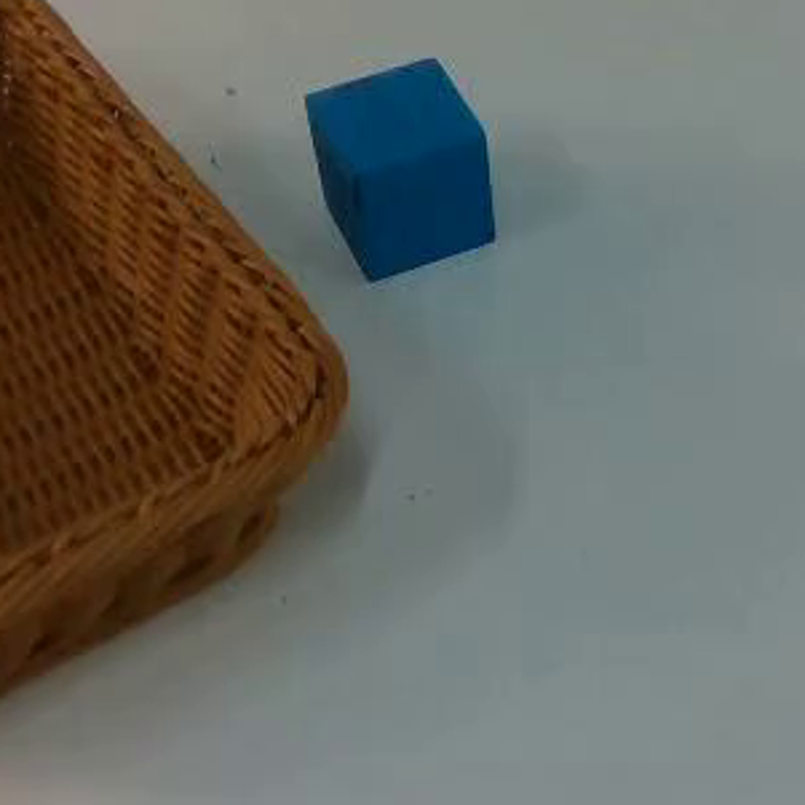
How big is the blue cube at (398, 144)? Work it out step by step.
Physical size ≈ 6.7 cm
Edge pixels: (377, 73), (433, 260)
Size in pixels = √((433 - 377)² + (260 - 73)²) = 195 px
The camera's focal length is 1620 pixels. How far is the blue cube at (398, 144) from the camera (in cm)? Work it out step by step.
Distance = focal length · physical size / size in pixels = 1620 · 6.7 / 195 = 55.7 cm
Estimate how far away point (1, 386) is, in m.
0.543
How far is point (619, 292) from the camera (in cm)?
57.1
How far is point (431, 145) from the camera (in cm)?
54.8
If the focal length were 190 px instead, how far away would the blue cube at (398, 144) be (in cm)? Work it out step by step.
Distance = focal length · physical size / size in pixels = 190 · 6.7 / 195 = 6.5 cm
